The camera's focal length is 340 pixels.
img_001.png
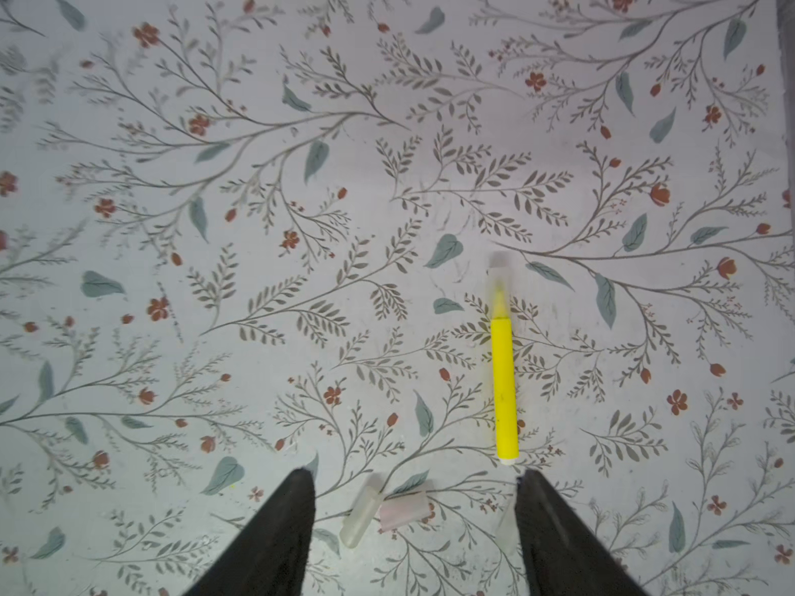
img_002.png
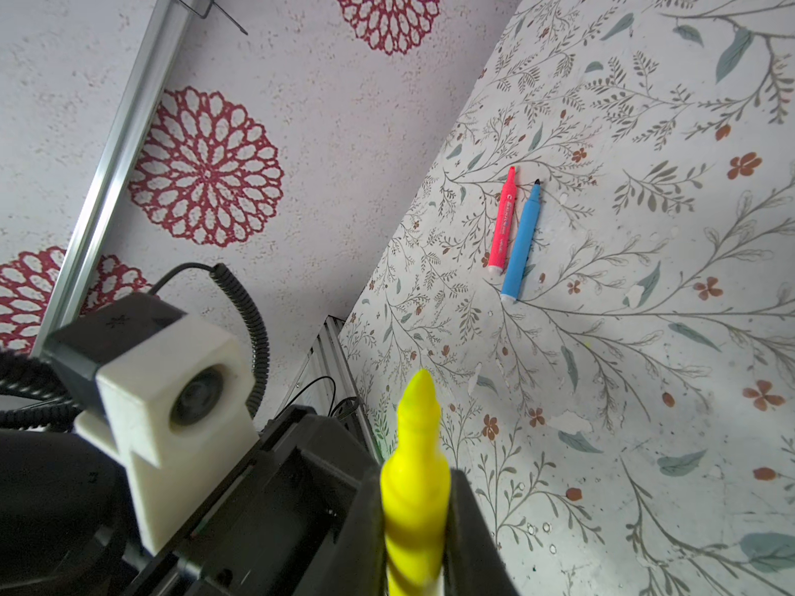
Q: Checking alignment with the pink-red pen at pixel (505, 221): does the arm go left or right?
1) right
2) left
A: 1) right
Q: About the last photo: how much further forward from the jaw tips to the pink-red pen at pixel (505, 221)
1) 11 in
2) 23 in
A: 1) 11 in
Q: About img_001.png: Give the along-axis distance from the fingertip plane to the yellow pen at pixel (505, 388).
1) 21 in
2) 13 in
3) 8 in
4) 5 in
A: 4) 5 in
